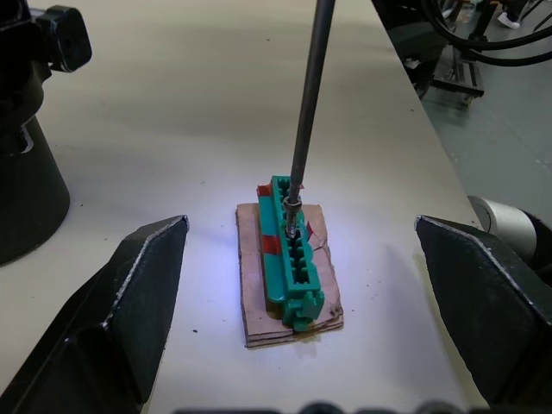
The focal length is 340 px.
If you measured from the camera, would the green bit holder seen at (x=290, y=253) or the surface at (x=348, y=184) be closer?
The green bit holder seen at (x=290, y=253)
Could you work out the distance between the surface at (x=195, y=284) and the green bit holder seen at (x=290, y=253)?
30 millimetres
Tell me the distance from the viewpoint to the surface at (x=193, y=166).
138 millimetres
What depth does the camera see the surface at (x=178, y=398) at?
77 millimetres
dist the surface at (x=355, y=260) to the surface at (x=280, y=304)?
32 millimetres
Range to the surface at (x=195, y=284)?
101 millimetres
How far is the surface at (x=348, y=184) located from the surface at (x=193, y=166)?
63 millimetres
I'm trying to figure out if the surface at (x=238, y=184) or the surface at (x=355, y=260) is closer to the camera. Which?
The surface at (x=355, y=260)
